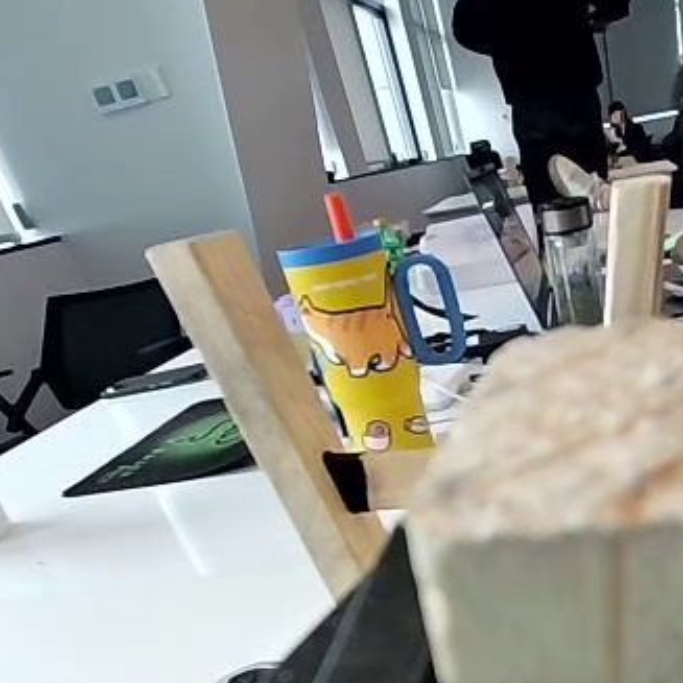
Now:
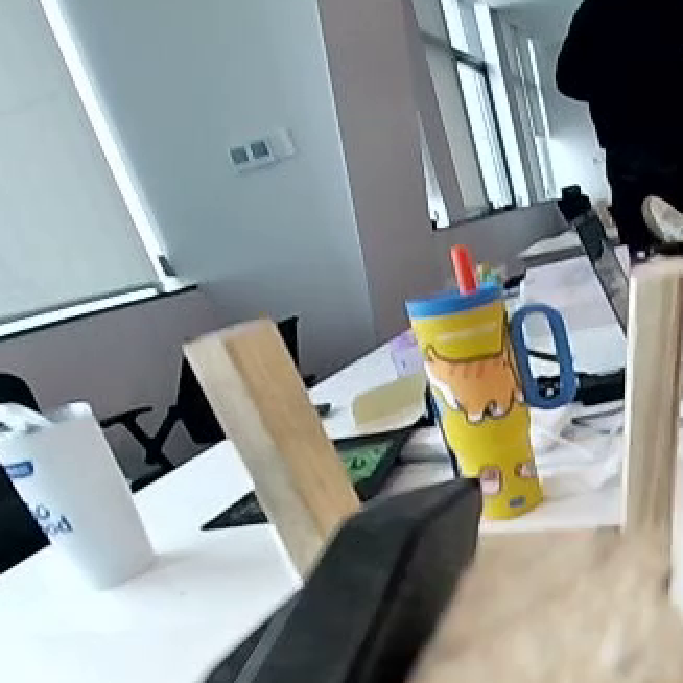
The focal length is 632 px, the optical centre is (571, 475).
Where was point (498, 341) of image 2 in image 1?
[380, 292]
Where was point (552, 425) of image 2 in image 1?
[447, 381]
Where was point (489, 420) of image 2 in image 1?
[374, 374]
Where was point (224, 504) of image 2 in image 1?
[90, 469]
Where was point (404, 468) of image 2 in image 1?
hidden
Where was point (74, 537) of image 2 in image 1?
out of view
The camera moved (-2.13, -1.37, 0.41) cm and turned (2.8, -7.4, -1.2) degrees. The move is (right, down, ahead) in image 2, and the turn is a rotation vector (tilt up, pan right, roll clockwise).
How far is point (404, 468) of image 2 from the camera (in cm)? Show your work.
Same point in image 1: hidden, so can't triangulate
Depth by eye ≈ 79.3 cm
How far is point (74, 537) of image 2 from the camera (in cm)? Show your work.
Same point in image 1: out of view, so can't triangulate
Depth by eye ≈ 63.0 cm
